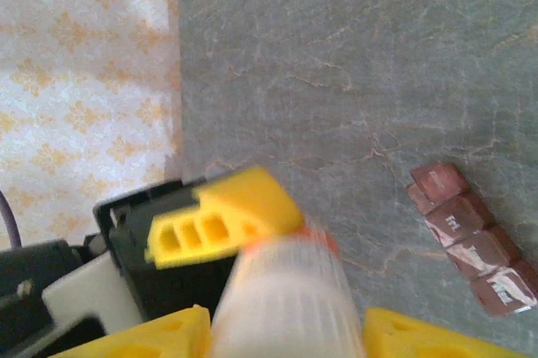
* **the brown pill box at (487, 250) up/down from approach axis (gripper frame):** down 68 mm
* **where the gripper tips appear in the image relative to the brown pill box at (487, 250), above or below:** below
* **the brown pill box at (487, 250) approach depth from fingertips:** 130 mm
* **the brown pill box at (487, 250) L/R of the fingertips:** right
